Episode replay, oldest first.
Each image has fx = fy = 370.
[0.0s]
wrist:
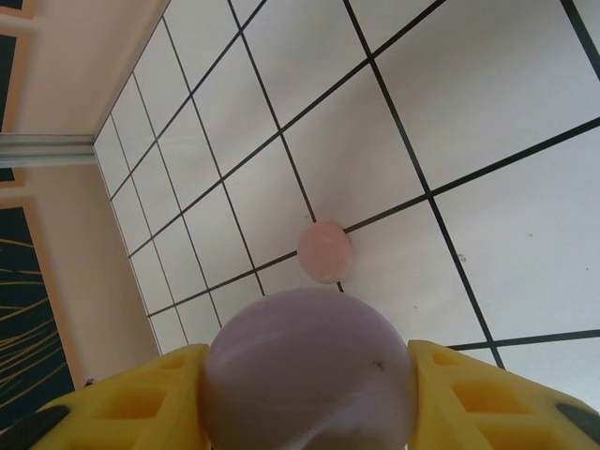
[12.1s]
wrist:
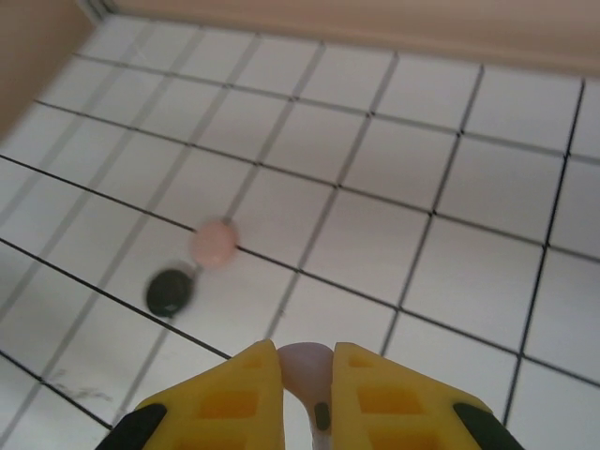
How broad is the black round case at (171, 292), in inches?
2.0 inches.

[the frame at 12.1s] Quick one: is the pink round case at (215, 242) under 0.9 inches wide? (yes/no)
No.

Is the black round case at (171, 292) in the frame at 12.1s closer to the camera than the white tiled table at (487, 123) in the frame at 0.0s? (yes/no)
No.

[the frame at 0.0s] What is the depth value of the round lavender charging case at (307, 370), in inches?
2.7 inches.

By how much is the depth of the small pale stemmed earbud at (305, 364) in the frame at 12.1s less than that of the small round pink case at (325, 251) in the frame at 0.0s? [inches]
7.7 inches.

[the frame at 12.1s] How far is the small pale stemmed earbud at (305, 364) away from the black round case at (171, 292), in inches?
11.9 inches.

